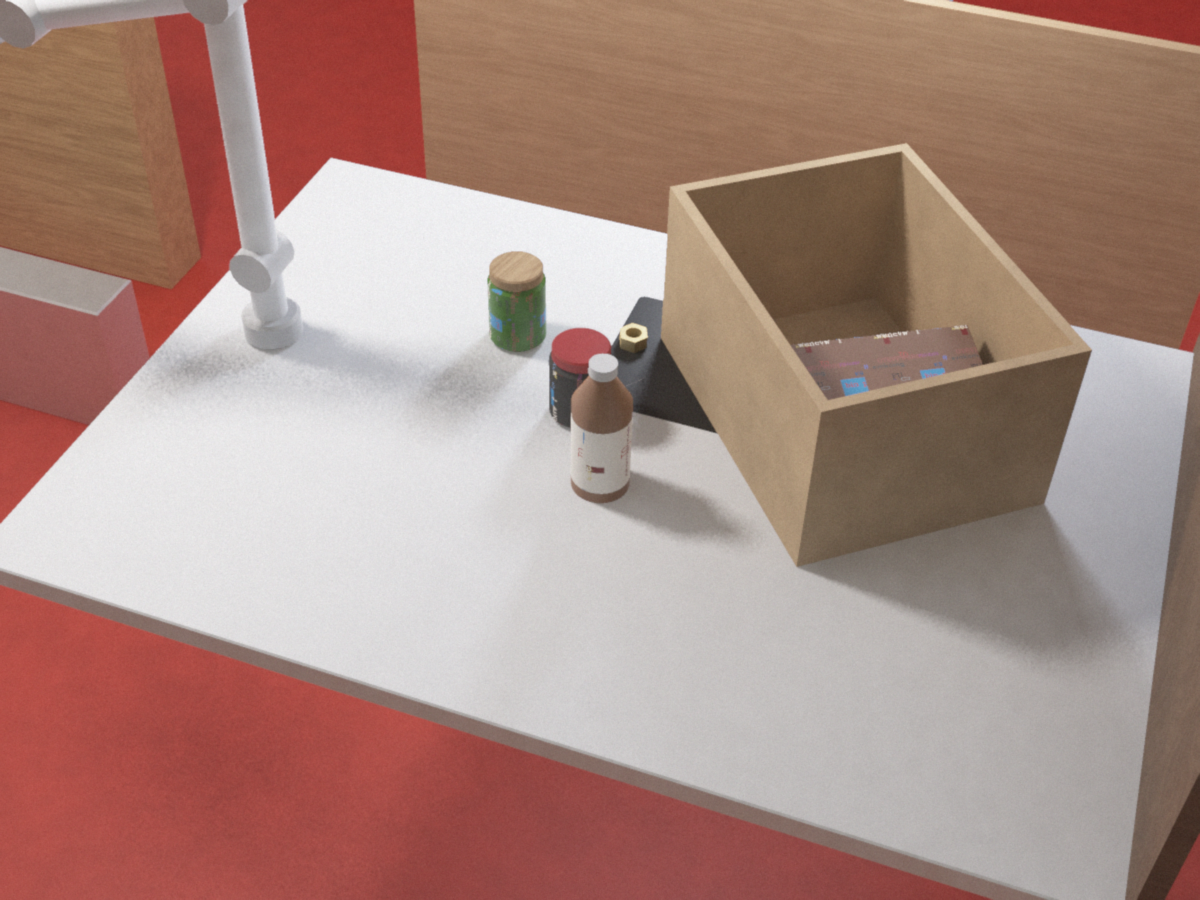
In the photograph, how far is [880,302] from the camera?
193.8 centimetres

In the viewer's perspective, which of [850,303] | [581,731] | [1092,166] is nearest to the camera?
[581,731]

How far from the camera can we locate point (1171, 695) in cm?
137.6

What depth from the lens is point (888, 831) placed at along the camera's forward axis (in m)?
1.384

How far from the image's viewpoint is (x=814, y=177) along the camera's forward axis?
1.781 metres

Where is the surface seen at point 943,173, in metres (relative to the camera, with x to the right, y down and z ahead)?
(0.493, -0.397, 2.201)

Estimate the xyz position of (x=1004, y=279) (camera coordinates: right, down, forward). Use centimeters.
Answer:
(43.4, -18.3, 164.4)

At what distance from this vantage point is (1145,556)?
163.6 cm

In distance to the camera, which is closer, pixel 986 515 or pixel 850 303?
pixel 986 515

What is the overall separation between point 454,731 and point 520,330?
1.003 metres

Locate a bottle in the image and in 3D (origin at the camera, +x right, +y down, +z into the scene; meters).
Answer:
[601, 433], at (0.002, -0.017, 1.606)

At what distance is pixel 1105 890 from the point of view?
52.94 inches

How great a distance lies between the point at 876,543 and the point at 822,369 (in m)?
0.197

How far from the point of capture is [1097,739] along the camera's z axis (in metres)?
1.462

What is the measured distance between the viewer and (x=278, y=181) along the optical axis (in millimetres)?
3794

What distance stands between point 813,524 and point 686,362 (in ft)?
1.052

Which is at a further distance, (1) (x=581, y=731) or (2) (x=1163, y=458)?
(2) (x=1163, y=458)

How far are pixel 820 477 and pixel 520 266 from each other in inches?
19.13
